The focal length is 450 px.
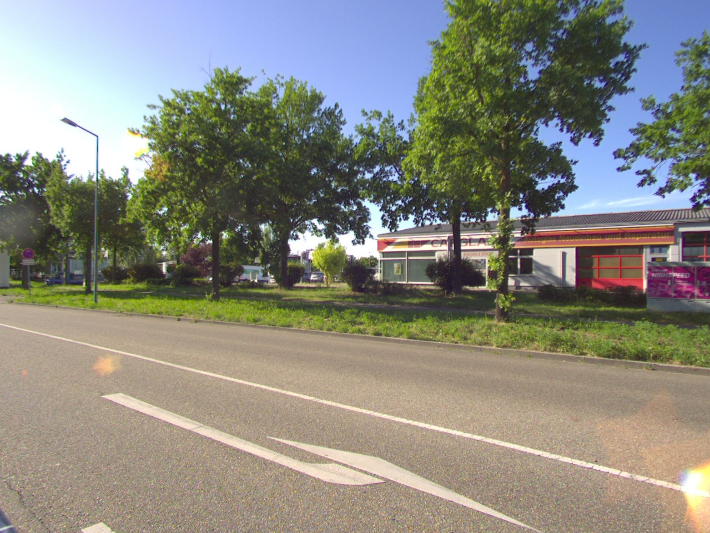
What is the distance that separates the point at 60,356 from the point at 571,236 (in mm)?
28551

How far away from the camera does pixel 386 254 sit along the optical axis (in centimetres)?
3762

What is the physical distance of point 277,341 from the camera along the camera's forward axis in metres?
11.3

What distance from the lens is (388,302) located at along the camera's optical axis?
70.5ft

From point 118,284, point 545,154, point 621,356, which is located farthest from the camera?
point 118,284

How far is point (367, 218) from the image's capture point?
2894cm

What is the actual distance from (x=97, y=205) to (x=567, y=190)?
969 inches

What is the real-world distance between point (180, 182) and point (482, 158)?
10742 millimetres

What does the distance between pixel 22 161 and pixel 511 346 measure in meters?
36.8

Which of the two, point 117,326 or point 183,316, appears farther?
point 183,316

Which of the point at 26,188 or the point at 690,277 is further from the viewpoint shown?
the point at 26,188

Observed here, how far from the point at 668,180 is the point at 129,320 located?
19632 millimetres

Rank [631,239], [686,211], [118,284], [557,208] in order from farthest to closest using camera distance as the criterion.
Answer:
[118,284] > [686,211] > [631,239] > [557,208]

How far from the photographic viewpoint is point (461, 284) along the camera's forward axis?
2215 centimetres

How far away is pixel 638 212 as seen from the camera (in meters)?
33.9

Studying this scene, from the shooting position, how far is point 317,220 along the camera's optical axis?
28973 millimetres

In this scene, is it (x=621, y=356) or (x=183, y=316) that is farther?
(x=183, y=316)

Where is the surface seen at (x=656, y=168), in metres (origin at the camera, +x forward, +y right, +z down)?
(17.07, 10.86, -3.44)

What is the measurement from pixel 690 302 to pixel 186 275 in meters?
33.7

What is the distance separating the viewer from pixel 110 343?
33.3ft

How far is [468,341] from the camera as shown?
35.0 ft

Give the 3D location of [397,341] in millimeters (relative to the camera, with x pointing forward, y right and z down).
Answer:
(11219, 1022, 1775)

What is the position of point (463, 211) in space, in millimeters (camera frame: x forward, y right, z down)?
(21332, 5000, -2468)
